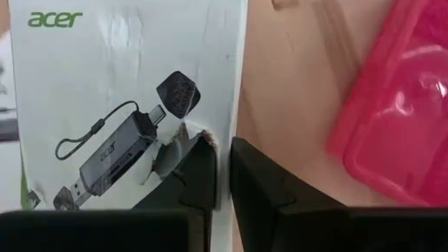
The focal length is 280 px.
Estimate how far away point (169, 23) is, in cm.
9.3
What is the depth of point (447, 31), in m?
0.173
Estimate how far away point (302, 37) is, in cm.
18.2
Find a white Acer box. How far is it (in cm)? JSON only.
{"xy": [128, 53], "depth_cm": 9.6}
